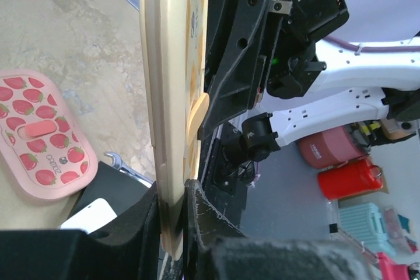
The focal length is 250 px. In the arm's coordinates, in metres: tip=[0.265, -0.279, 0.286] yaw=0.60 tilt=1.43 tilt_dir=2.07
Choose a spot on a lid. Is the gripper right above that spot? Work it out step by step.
Lid: pixel (172, 87)
Spot straight below the gripper: (65, 247)
Gap right in the image ≈ -0.045 m (as if seen from straight overhead; perspective puts the point's pixel right of the landing spot)
Gap up in the image ≈ 0.000 m
Image right, in the arm's axes = (cos(yaw), sin(yaw)) = (cos(0.60), sin(0.60)) = (0.825, 0.565)
Image up, in the arm's axes = (-sin(yaw), cos(yaw)) = (-0.565, 0.825)
Move = gap right * image right + gap up * image up = -0.045 * (0.825, 0.565) + 0.000 * (-0.565, 0.825) = (-0.037, -0.025) m
Goal = tip + move = (0.265, -0.279) + (-0.037, -0.025) = (0.228, -0.304) m
Distance to move = sqrt((-0.037)^2 + (-0.025)^2) = 0.045 m
Lined up (within 0.02 m)? 0.045 >= 0.02, so no
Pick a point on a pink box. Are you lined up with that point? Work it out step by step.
Pink box: pixel (35, 137)
Spot straight below the gripper: (65, 247)
Gap right in the image ≈ -0.078 m
Gap up in the image ≈ 0.118 m
Image right, in the arm's axes = (cos(yaw), sin(yaw)) = (cos(0.60), sin(0.60)) = (0.825, 0.565)
Image up, in the arm's axes = (-sin(yaw), cos(yaw)) = (-0.565, 0.825)
Move = gap right * image right + gap up * image up = -0.078 * (0.825, 0.565) + 0.118 * (-0.565, 0.825) = (-0.131, 0.053) m
Goal = tip + move = (0.265, -0.279) + (-0.131, 0.053) = (0.134, -0.226) m
Distance to move = sqrt((-0.131)^2 + 0.053^2) = 0.141 m
Lined up (within 0.02 m)? 0.141 >= 0.02, so no
